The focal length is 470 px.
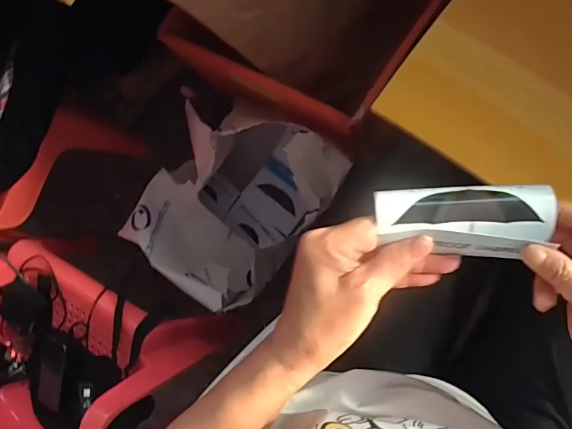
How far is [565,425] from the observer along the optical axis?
357mm

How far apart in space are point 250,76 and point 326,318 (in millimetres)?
536

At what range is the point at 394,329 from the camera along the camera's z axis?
19.34 inches

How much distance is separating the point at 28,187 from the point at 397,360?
27.78 inches

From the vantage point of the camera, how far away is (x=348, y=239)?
0.283 m

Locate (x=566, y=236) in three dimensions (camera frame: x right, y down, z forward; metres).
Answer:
(0.191, 0.009, 0.281)

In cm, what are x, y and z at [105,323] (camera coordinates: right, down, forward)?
(-30.4, 16.4, 72.3)

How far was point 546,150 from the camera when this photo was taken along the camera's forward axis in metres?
0.352

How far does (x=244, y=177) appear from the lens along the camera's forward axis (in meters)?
0.919

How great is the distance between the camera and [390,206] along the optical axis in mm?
287

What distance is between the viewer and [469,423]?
0.344 meters

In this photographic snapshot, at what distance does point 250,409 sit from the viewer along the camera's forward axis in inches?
11.82

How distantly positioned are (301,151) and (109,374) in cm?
47.8

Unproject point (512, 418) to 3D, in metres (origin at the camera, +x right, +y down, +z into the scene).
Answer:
(0.218, 0.195, 0.384)

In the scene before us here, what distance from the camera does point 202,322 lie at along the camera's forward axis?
2.618 ft
